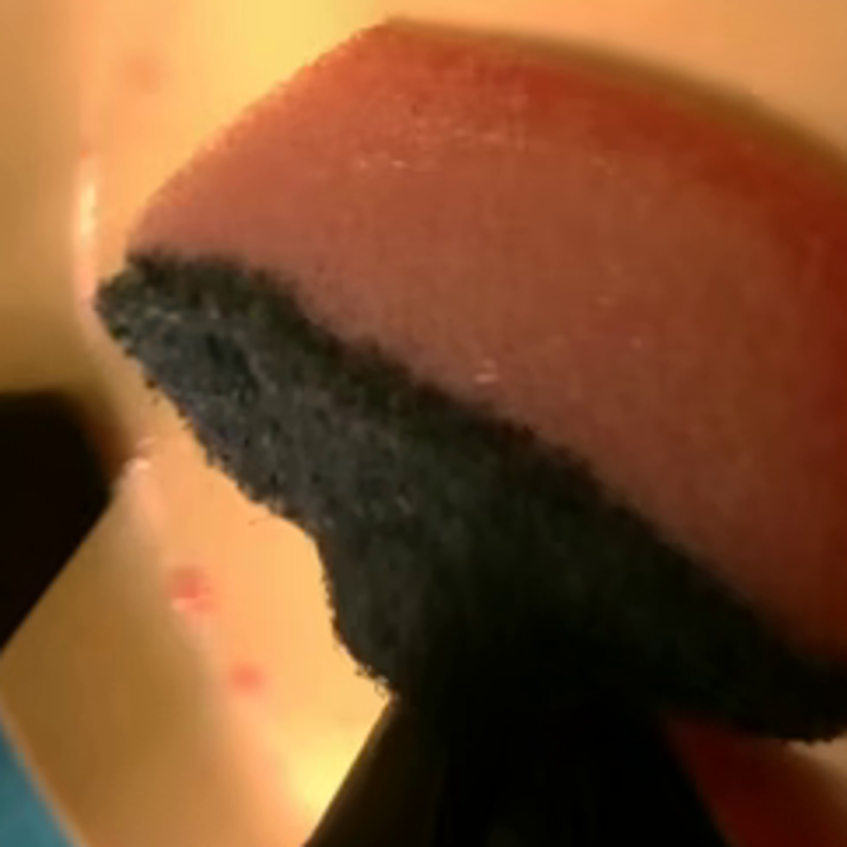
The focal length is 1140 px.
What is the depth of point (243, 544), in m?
0.125
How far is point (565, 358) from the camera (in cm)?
7.9
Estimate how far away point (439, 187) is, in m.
0.082
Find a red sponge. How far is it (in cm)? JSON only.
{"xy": [617, 264], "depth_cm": 7.8}
